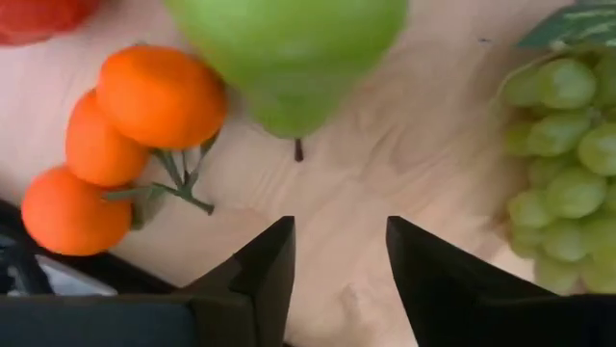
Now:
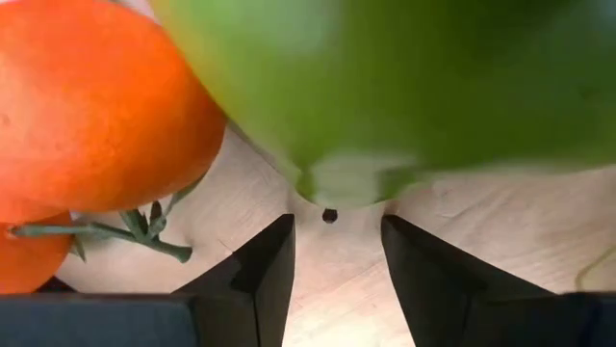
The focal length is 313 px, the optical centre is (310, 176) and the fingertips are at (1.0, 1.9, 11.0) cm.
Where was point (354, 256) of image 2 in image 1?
[323, 184]
